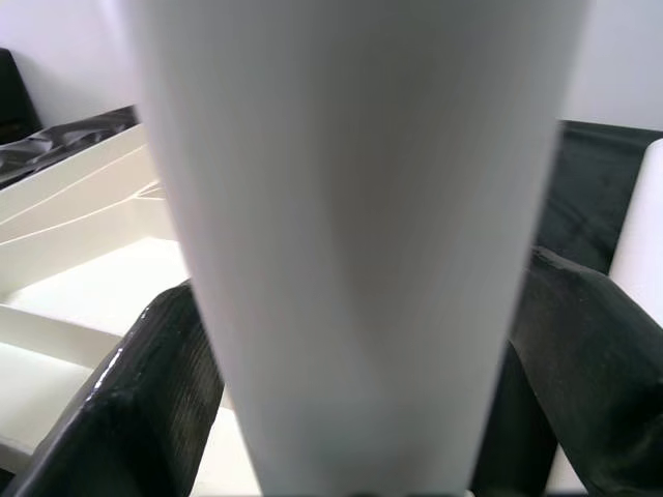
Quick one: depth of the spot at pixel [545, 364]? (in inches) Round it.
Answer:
~3 in
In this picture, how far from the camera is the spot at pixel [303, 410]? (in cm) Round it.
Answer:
~6 cm
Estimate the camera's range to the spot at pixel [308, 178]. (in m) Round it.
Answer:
~0.05 m
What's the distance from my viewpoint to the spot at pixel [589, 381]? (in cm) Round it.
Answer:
~6 cm
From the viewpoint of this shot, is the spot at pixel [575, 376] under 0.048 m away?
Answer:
no
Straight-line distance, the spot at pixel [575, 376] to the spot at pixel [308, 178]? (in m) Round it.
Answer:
~0.05 m
